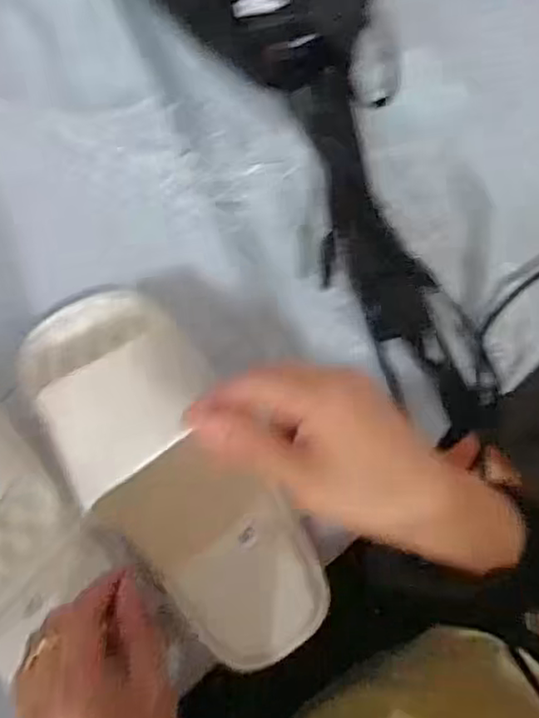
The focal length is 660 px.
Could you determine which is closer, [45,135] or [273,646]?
[273,646]

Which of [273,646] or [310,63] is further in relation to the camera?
[310,63]

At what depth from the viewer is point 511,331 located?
1.371 ft

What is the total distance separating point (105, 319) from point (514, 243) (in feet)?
0.859

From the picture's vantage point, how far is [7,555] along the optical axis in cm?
38.0

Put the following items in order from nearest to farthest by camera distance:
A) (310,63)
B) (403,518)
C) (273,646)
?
(403,518)
(273,646)
(310,63)

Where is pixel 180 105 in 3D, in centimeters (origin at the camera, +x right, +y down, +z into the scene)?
(-5.9, -16.8, 42.8)

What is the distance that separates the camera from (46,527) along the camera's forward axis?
38.5 centimetres

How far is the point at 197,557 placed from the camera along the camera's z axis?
1.262ft

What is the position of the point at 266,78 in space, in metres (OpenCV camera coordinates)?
(-0.002, -0.184, 0.423)

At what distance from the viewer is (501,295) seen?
0.410 meters

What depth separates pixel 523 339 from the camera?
42.1 centimetres

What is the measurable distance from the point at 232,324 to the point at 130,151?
0.437ft

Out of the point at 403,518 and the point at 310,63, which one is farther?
the point at 310,63

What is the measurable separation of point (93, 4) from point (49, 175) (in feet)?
0.410

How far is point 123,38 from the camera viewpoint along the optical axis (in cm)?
43.3

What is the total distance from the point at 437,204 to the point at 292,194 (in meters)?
0.095

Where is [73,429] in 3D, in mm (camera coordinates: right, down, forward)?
(-107, 38, 366)

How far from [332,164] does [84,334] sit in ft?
0.626

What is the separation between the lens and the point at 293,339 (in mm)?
410

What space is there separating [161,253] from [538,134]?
266 mm

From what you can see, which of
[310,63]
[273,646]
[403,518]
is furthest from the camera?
[310,63]

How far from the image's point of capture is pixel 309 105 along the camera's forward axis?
42.9cm
